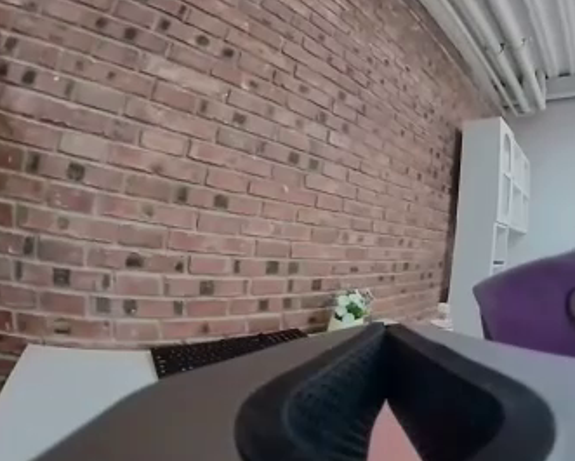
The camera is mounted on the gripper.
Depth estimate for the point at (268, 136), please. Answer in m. 0.795 m.
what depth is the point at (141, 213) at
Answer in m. Approximately 0.658 m.
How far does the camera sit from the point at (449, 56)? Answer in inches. I'd say 51.3 in.
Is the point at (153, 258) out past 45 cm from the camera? yep
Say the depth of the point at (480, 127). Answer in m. Depth: 1.231 m.
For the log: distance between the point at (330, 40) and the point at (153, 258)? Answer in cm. Approximately 92.8 cm.
